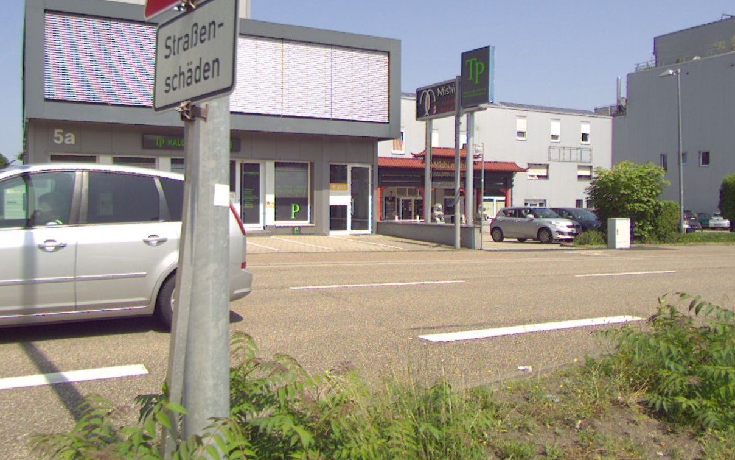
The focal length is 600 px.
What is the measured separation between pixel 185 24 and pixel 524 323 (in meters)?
5.49

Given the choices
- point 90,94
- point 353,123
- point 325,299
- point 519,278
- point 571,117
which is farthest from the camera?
point 571,117

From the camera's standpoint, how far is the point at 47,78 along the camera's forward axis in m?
17.1

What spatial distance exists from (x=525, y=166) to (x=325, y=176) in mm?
29806

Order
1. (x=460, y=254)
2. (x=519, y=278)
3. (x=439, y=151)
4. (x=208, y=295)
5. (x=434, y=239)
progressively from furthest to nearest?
(x=439, y=151) → (x=434, y=239) → (x=460, y=254) → (x=519, y=278) → (x=208, y=295)

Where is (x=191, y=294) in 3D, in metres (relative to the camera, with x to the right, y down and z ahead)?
(-1.72, 0.61, 5.72)

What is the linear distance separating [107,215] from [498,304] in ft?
16.1

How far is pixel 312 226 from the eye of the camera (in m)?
23.3

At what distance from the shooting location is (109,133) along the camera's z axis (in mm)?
19035

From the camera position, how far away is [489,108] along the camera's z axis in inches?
1847

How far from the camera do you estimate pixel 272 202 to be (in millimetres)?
6303

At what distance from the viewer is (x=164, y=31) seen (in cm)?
205

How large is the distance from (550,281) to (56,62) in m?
15.3

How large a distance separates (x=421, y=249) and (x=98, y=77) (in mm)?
11184

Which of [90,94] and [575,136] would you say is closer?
[90,94]

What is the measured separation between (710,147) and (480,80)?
1908 inches

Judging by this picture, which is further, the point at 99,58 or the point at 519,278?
the point at 99,58

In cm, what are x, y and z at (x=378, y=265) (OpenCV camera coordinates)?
(20, 70, 1231)

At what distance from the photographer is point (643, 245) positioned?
21.9 metres

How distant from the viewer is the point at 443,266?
1268 centimetres

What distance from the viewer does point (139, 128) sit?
19.5 metres

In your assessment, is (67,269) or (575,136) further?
(575,136)

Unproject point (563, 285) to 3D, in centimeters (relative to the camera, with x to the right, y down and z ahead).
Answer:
(310, 84, 1018)
